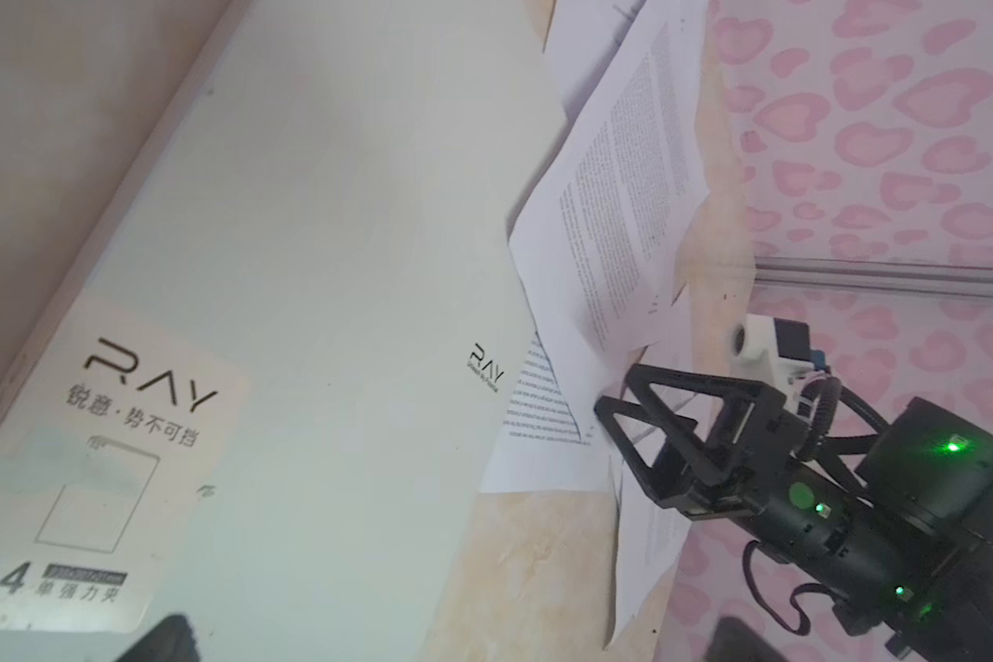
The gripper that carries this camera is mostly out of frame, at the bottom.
How far must the arm move sideways so the gripper is aligned with the sheets? Tell me briefly.
Approximately 14.7 centimeters to the right.
Compute the distance along the gripper's forward axis from the finger tips to the folder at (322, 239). Answer in a sentence.
I'd say 14.1 centimeters.
What forward distance along the gripper's pointing direction separates the fingertips from the sheets? Tell me briefly.
The sheets: 36.2 centimeters.
vertical offset of the sheets from the tool axis in the tool frame? Answer in a sentence.
It's 1.2 centimeters up.
Left of the end effector or right of it, where's the folder? Tell me briefly.
Left, no doubt.
Up or down relative to the camera picture to get the arm pointing at the folder? Tell me briefly.
Up, in its own frame.
